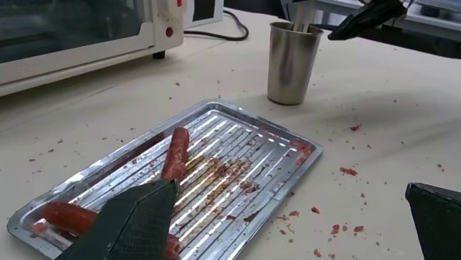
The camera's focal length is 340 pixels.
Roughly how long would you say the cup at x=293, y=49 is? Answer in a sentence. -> The longest side of the cup at x=293, y=49 is approximately 87 mm.
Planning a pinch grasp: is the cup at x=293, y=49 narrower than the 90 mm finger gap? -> yes
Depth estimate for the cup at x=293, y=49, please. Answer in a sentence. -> The depth of the cup at x=293, y=49 is 373 mm.
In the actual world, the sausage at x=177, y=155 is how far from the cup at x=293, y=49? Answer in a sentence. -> Taking depth into account, the sausage at x=177, y=155 and the cup at x=293, y=49 are 182 mm apart.
